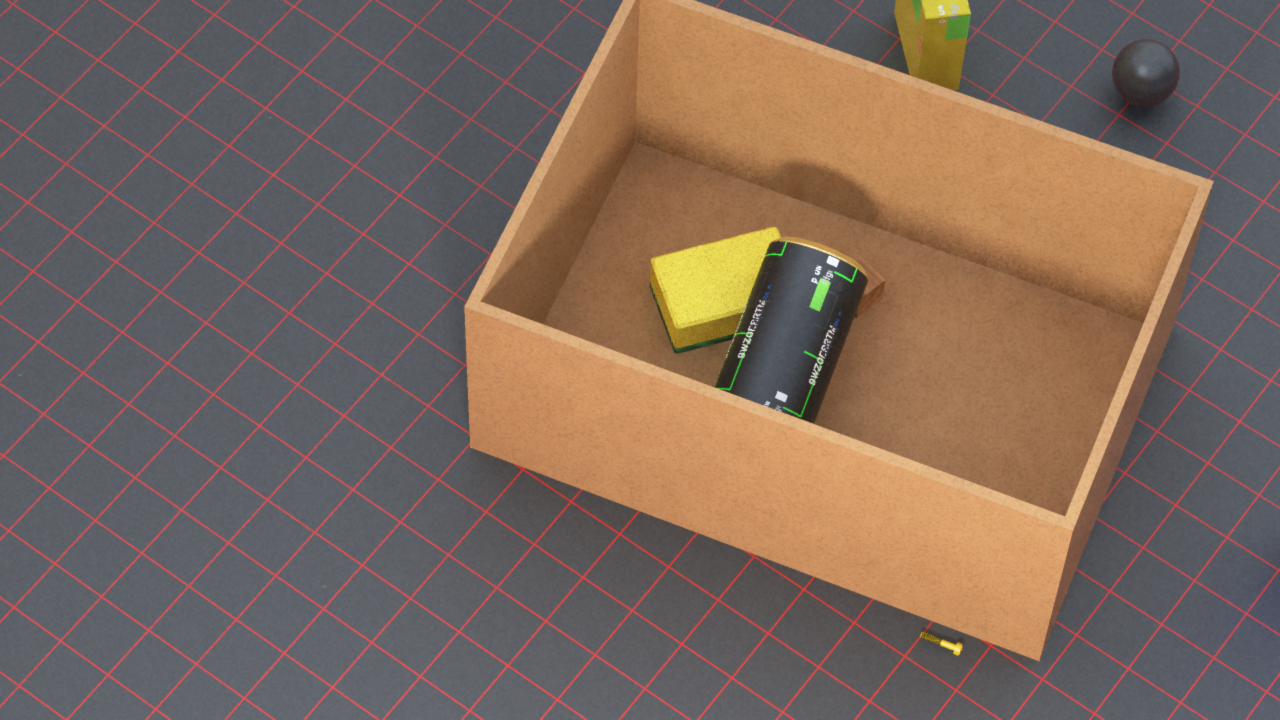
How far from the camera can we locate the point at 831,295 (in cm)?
228.4

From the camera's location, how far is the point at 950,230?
2.382 metres

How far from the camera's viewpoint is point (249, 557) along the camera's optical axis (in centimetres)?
228.5

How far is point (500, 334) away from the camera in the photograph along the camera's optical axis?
7.192ft

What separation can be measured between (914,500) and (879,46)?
0.444 meters

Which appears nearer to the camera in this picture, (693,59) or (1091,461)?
(1091,461)

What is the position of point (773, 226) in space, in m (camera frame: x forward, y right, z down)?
(2.413, 0.087, -0.087)

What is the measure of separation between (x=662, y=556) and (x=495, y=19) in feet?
1.384

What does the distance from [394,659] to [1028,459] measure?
419 millimetres

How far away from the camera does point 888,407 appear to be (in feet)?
7.694

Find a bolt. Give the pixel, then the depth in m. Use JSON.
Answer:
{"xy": [943, 643], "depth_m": 2.259}

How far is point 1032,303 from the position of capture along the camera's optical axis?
2.387m

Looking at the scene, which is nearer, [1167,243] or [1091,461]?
[1091,461]

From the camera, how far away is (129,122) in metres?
2.448

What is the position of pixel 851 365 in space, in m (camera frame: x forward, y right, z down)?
(2.360, 0.135, 0.004)

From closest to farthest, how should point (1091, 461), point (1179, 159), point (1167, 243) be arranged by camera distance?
point (1091, 461) < point (1167, 243) < point (1179, 159)

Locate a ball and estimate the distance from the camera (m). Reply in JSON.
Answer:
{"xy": [1145, 72], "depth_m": 2.435}

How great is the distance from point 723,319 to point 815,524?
0.176m

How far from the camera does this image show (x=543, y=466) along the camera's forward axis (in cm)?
231.0
